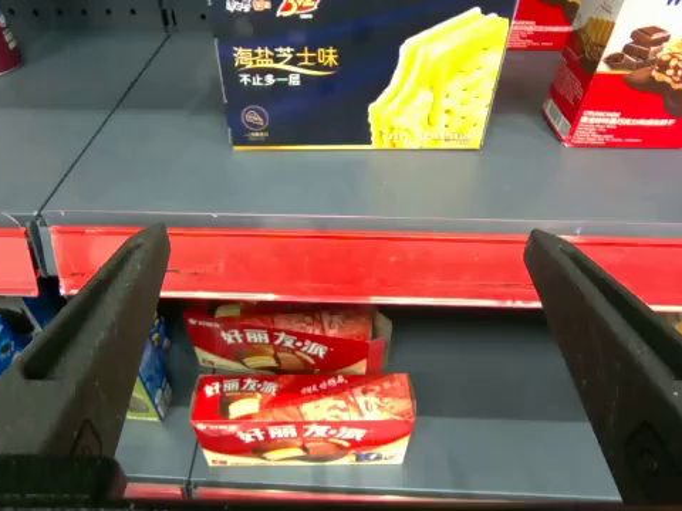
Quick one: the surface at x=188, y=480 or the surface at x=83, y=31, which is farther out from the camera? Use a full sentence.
In this photo, of the surface at x=83, y=31 and the surface at x=188, y=480, the more distant one is the surface at x=188, y=480.
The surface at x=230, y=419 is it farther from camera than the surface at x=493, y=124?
Yes.
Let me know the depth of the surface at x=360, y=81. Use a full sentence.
The camera is separated from the surface at x=360, y=81 by 0.274 m.
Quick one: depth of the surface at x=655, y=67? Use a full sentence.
The range from the camera to the surface at x=655, y=67 is 0.272 m.
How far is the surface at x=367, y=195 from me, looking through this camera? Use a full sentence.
The camera is separated from the surface at x=367, y=195 by 0.271 m.
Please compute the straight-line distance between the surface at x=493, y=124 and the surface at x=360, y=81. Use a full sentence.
The distance of the surface at x=493, y=124 from the surface at x=360, y=81 is about 0.112 m.
